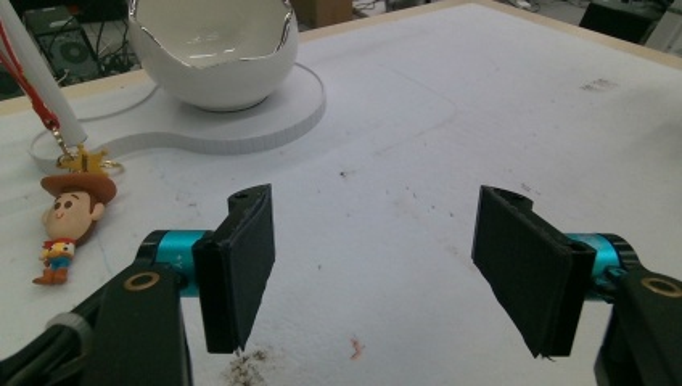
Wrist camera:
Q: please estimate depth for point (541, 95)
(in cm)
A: 39 cm.
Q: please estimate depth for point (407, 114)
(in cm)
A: 35 cm.
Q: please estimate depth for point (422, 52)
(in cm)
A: 46 cm.
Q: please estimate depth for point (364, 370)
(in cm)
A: 17 cm.
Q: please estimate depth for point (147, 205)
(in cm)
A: 25 cm.
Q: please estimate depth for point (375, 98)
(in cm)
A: 37 cm.
